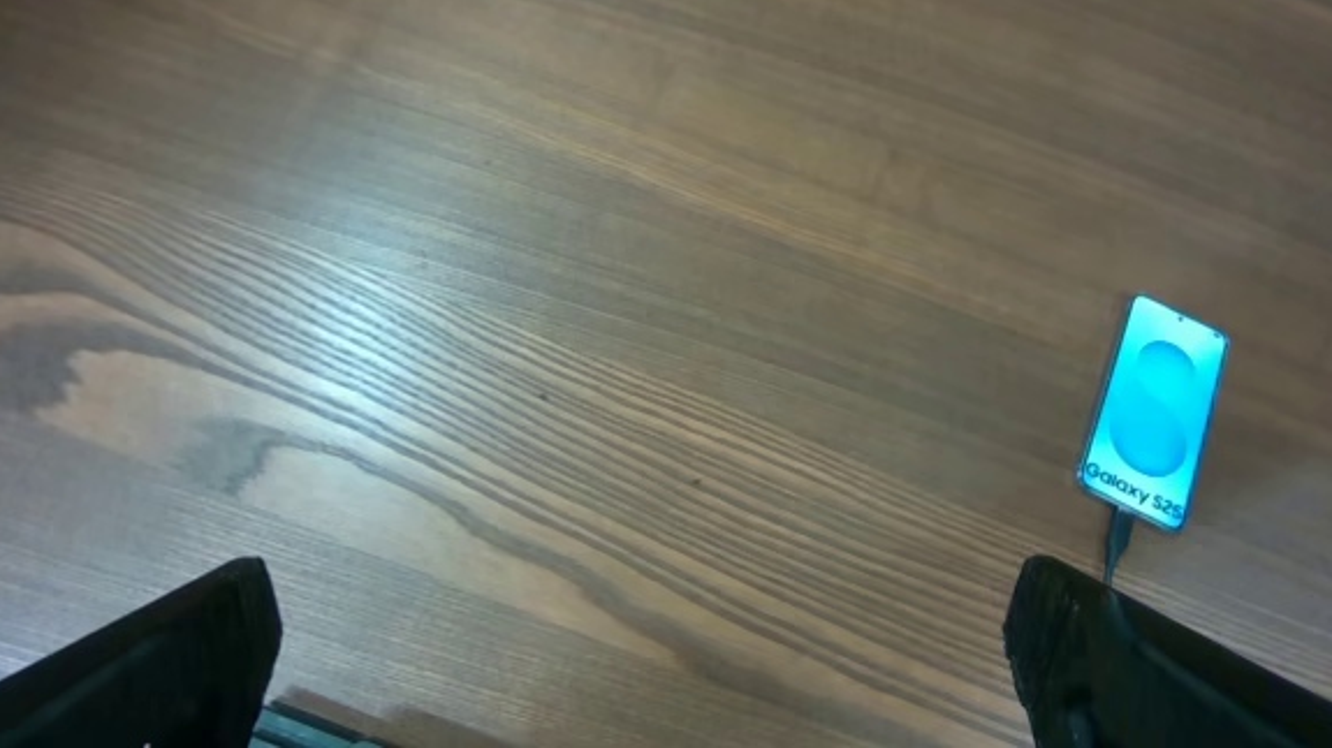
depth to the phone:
18.7 inches
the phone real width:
2.9 inches
